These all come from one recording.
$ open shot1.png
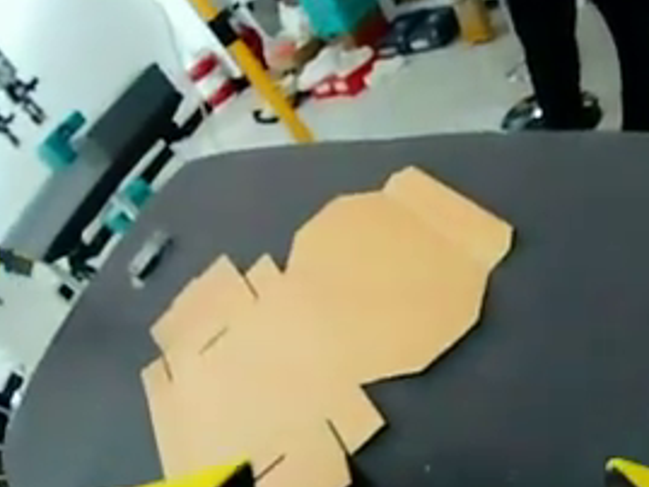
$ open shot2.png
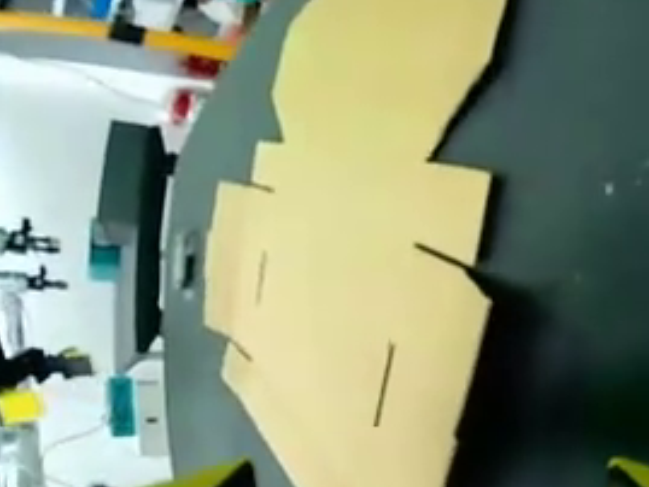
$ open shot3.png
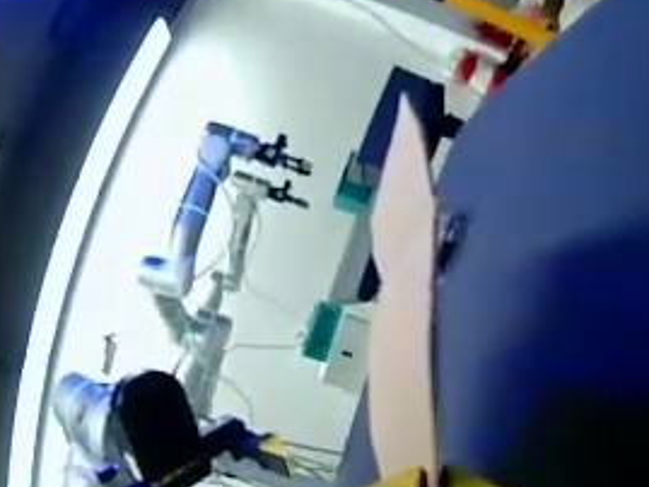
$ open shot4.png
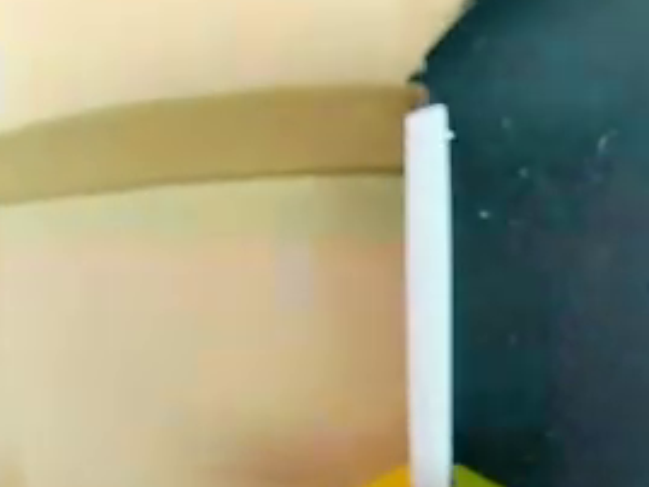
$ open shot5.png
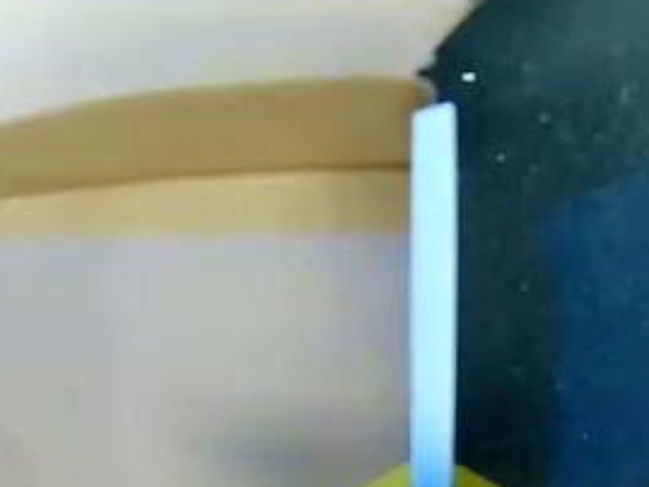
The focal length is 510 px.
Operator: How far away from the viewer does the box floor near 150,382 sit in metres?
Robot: Approx. 0.12 m
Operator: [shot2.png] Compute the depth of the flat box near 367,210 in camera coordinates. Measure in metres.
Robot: Approx. 0.27 m
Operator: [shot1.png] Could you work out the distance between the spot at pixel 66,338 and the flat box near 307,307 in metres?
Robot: Approx. 0.57 m
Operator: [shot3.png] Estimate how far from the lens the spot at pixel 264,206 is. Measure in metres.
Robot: Approx. 3.28 m
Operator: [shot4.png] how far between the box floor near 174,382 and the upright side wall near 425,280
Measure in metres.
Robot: Approx. 0.07 m
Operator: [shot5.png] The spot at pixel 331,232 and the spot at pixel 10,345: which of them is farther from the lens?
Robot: The spot at pixel 10,345
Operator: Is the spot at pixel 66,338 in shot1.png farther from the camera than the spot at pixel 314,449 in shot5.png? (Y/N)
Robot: Y
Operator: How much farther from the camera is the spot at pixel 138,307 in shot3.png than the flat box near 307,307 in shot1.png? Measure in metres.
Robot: 2.70 m
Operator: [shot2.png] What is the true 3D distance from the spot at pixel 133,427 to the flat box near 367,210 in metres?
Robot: Approx. 2.84 m
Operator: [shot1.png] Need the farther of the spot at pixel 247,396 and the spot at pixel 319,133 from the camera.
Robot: The spot at pixel 319,133
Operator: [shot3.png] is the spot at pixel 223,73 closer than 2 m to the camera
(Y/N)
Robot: N
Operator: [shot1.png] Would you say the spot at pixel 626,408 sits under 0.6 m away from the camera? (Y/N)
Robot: Y
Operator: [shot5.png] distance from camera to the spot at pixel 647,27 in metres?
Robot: Approx. 0.10 m
